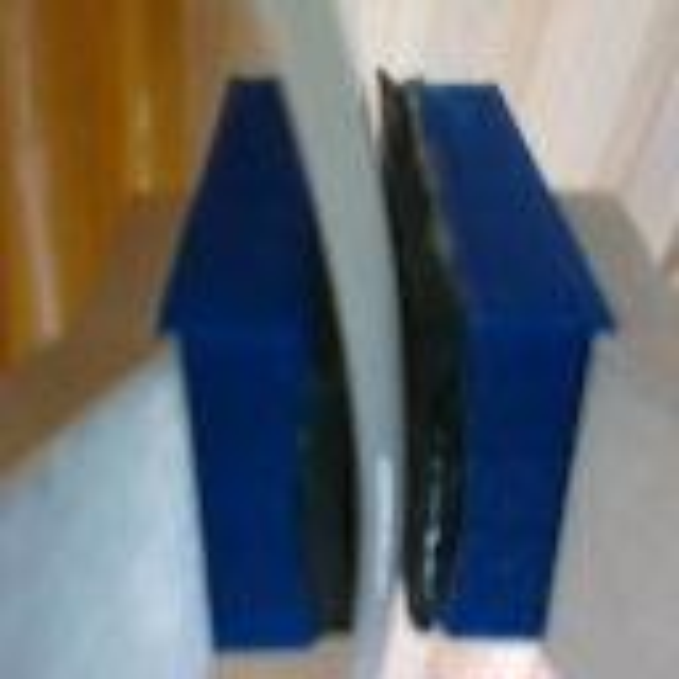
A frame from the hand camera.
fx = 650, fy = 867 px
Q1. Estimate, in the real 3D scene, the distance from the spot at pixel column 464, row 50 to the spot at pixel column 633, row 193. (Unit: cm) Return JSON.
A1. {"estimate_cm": 15.3}

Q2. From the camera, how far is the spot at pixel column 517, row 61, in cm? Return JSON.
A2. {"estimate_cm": 41.8}

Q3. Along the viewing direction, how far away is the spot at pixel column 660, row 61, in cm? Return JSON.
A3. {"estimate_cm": 43.6}

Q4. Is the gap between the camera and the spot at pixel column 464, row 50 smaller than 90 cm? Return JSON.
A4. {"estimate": true}

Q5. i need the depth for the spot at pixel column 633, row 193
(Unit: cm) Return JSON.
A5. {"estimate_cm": 46.6}

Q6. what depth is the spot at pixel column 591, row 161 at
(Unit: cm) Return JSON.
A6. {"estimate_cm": 45.2}

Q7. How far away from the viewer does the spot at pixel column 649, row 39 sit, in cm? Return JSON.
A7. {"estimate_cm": 42.9}

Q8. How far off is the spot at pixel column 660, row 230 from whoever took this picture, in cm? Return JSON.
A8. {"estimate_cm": 48.1}

